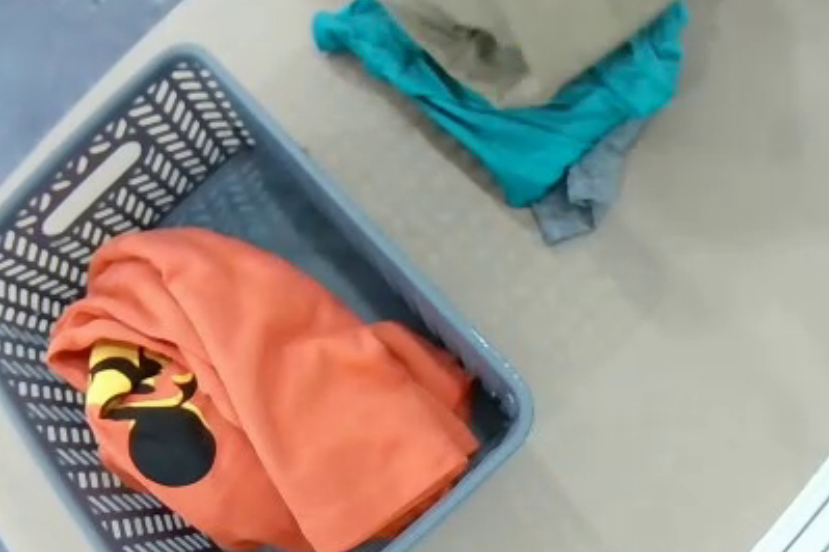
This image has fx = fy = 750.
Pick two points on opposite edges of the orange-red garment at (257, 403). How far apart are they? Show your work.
Actual size ≈ 16.0 cm
Edge pixels: (190, 526), (323, 286)
Apparent size = √((323 - 190)² + (526 - 286)²) = 274 px
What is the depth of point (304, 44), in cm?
53.7
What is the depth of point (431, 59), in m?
0.469
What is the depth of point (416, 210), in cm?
50.5
